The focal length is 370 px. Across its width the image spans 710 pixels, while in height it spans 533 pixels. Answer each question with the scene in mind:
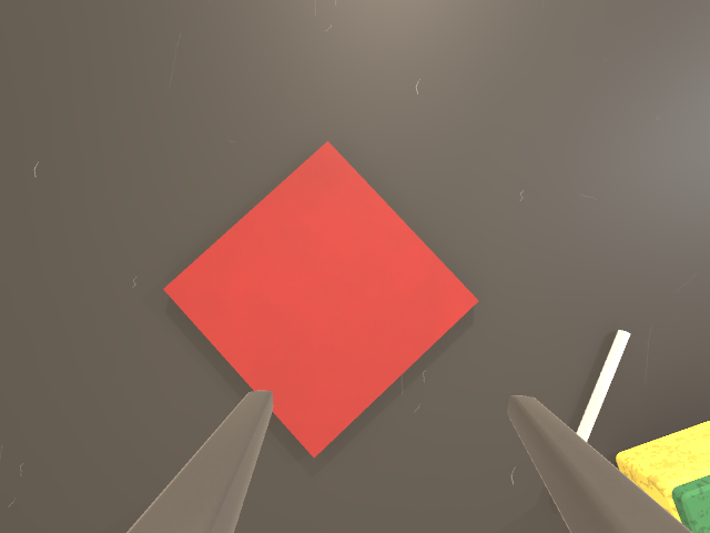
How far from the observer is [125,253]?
17.1 cm

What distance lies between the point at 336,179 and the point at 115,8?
0.456ft

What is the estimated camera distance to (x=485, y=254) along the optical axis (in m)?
0.171

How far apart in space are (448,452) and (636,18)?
0.227 meters

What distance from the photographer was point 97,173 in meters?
0.173

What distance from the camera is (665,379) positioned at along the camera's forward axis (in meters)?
0.168

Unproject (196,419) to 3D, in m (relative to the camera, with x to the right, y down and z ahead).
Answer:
(-0.072, 0.069, 0.166)

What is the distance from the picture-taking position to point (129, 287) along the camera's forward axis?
0.170 meters

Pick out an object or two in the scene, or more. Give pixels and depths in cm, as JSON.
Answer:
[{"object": "tile", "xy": [321, 298], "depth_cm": 16.3}]

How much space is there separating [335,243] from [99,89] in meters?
0.137

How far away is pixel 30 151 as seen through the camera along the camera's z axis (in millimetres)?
174

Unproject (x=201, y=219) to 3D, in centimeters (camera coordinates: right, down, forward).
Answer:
(-7.2, -2.2, 17.2)

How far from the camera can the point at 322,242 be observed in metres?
0.165

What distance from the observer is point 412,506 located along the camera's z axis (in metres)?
0.164

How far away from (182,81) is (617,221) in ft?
0.714
